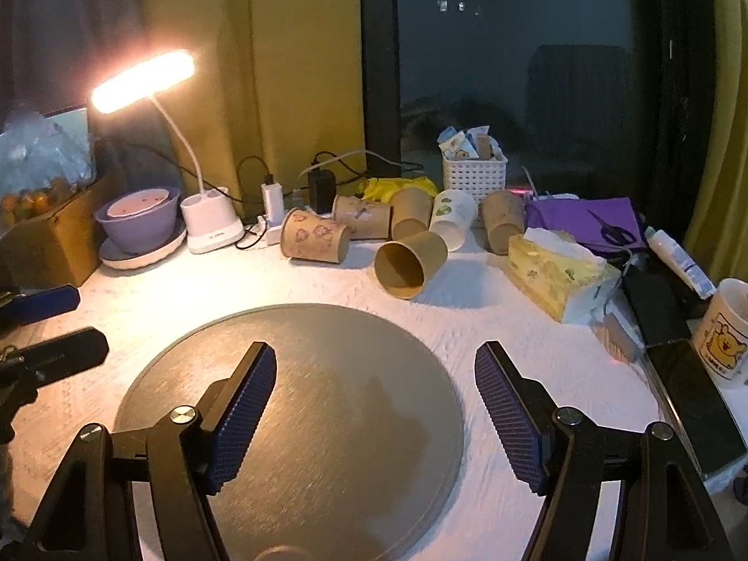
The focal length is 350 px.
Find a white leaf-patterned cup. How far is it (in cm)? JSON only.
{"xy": [453, 219], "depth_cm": 47.3}
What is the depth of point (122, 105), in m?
0.348
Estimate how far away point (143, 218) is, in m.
0.453
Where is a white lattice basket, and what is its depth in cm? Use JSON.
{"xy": [475, 174], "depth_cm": 51.7}
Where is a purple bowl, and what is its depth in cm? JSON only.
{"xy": [139, 224], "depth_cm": 45.3}
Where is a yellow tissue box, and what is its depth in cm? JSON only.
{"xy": [560, 274], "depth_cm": 33.2}
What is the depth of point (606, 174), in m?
0.866
